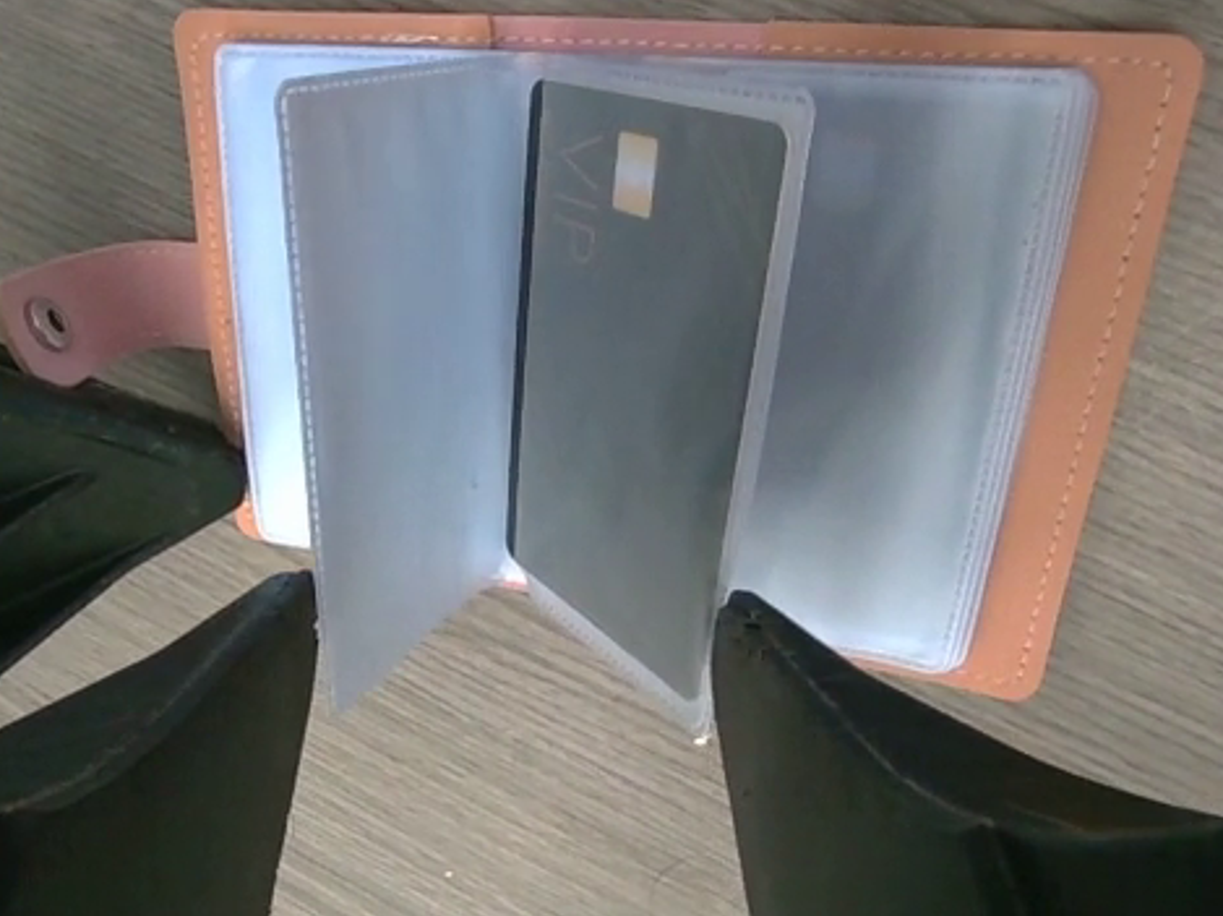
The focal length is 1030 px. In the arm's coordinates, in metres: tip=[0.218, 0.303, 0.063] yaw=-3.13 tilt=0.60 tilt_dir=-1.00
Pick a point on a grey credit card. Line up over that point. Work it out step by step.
Grey credit card: at (655, 194)
Spot straight below the gripper: (566, 535)
Offset right in the image ≈ 0.014 m
Offset up in the image ≈ 0.057 m
Image right, in the arm's axes = (cos(yaw), sin(yaw)) = (cos(-3.13), sin(-3.13)) = (-1.000, -0.012)
Image up, in the arm's axes = (-sin(yaw), cos(yaw)) = (0.012, -1.000)
Move = offset right × image right + offset up × image up = 0.014 × (-1.000, -0.012) + 0.057 × (0.012, -1.000) = (-0.013, -0.057) m
New position = tip + move = (0.218, 0.303) + (-0.013, -0.057) = (0.205, 0.246) m
Distance to move = √((-0.013)² + (-0.057)²) = 0.058 m
Lined up before the move (within 0.02 m)? 0.058 ≥ 0.02, so no
